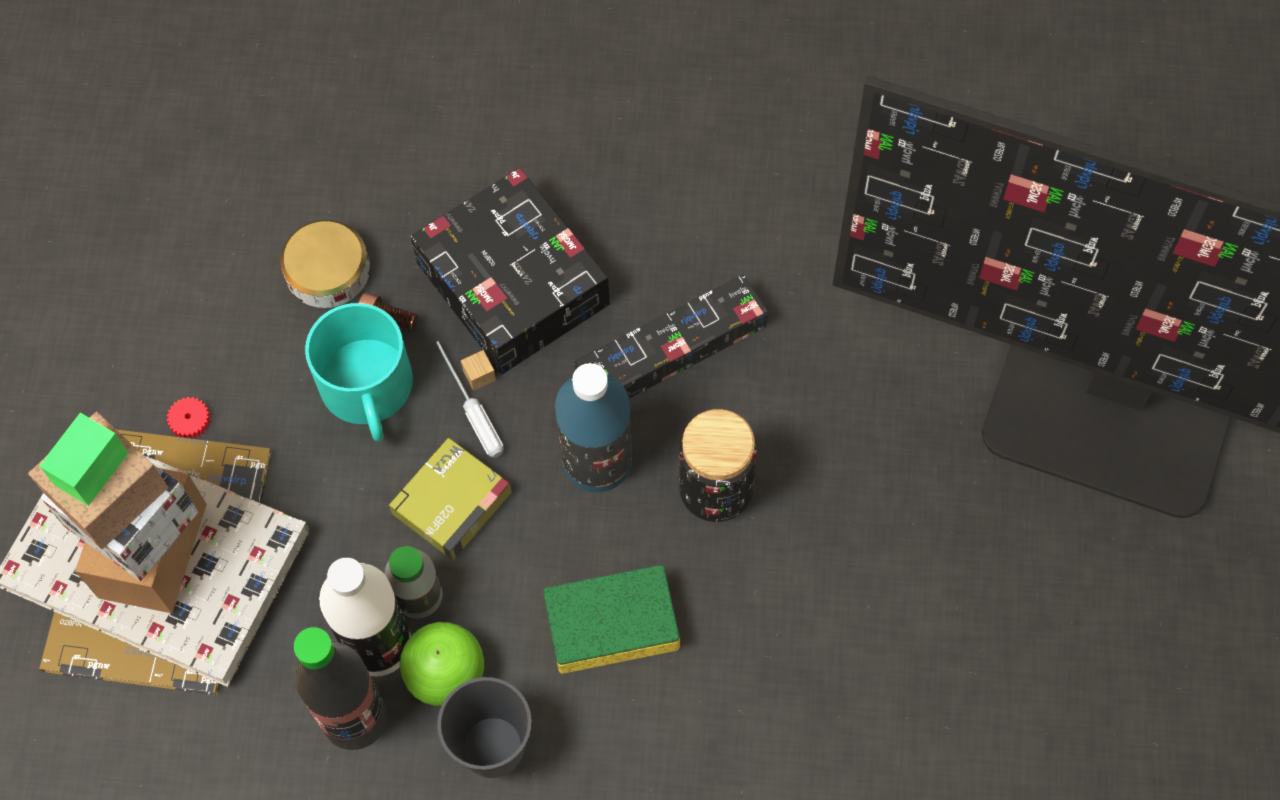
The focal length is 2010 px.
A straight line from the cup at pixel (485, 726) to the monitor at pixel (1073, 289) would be 0.65 meters long.
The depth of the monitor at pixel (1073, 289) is 1.75 meters.
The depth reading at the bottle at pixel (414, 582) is 1.80 meters.
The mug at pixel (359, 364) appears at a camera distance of 1.97 meters.
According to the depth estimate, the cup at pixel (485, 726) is 1.82 meters from the camera.
